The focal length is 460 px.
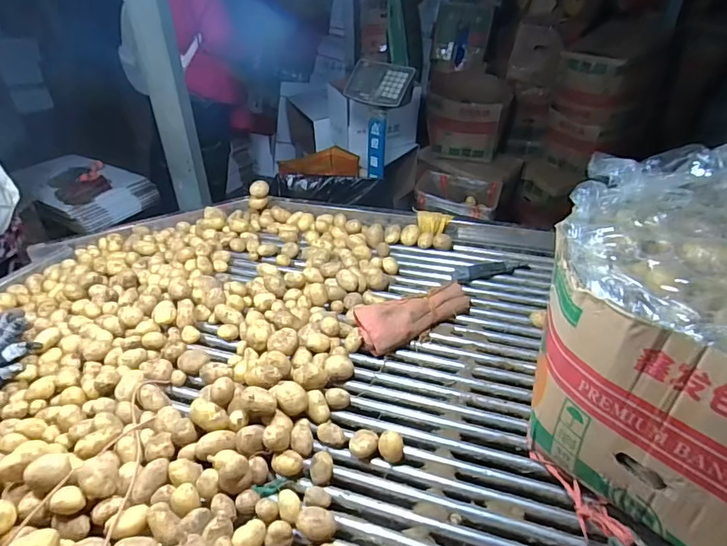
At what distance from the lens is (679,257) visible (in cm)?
61.2

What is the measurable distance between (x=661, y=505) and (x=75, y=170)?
250.0 cm

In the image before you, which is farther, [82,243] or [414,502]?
[82,243]

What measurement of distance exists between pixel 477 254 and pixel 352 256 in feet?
0.99

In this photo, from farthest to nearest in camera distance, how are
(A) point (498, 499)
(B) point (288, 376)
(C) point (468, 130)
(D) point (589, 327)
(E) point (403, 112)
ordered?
(E) point (403, 112)
(C) point (468, 130)
(B) point (288, 376)
(A) point (498, 499)
(D) point (589, 327)

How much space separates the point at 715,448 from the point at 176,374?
0.74 meters

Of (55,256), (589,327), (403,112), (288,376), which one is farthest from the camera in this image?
(403,112)

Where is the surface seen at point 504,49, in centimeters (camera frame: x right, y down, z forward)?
(70.3, -111.5, 230.6)

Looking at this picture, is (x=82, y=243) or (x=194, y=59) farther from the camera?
(x=194, y=59)

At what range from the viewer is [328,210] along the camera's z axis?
1206 mm

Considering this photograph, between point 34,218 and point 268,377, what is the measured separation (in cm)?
167.9

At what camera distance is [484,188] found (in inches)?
71.56

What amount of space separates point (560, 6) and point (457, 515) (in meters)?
2.22

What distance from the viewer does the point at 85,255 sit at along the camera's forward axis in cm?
111.0

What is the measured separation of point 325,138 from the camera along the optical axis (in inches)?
94.99

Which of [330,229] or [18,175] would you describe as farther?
[18,175]

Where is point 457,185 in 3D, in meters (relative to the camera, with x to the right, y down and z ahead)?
(0.378, -0.353, 1.861)

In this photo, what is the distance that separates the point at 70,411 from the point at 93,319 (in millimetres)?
242

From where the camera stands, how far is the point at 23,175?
2.13 meters

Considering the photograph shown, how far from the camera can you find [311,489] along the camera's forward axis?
602 millimetres

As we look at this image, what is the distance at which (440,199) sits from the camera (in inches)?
68.54

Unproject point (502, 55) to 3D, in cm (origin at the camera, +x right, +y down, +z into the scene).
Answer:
(70.6, -110.0, 233.9)

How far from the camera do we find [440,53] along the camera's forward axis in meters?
2.46
